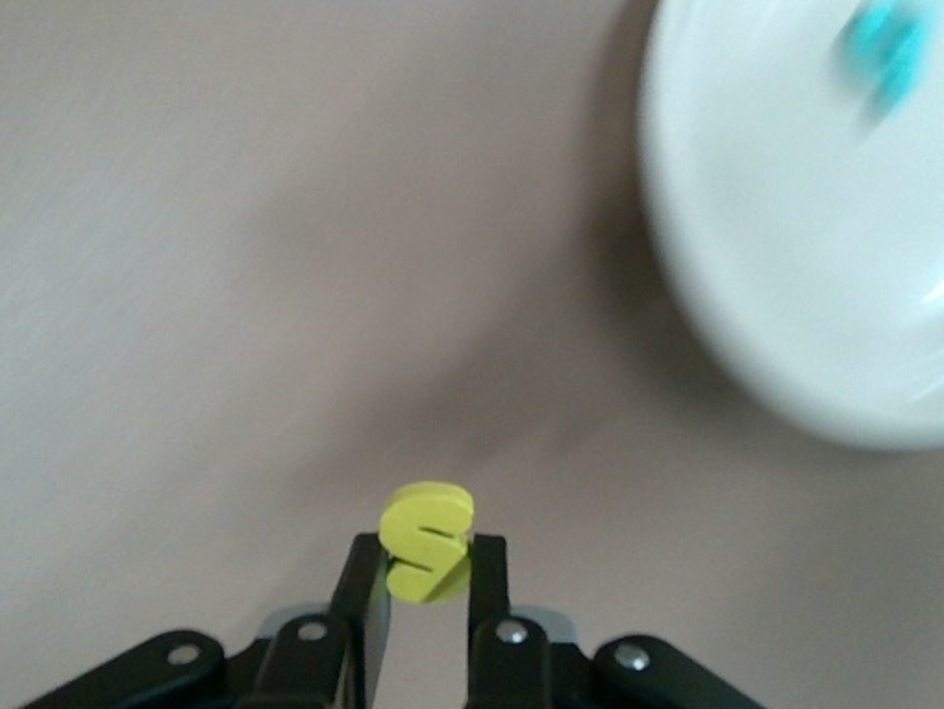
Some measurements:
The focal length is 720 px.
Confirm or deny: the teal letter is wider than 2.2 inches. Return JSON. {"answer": false}
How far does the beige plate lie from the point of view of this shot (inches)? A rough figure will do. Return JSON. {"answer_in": 9}
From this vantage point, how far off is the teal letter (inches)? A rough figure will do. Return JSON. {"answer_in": 9}
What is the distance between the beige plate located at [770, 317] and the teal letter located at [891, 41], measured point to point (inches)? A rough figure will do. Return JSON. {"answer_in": 4}
